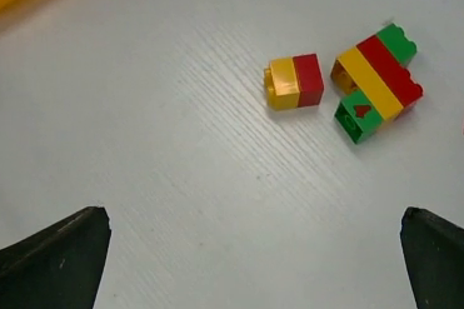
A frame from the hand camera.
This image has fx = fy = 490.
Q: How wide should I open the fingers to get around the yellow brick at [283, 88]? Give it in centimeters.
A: 2.6 centimeters
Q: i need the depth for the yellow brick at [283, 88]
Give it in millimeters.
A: 377 millimeters
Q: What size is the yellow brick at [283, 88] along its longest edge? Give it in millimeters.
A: 40 millimeters
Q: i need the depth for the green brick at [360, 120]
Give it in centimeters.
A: 36.9 centimeters
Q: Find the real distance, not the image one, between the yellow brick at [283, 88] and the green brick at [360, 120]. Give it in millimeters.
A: 63 millimeters
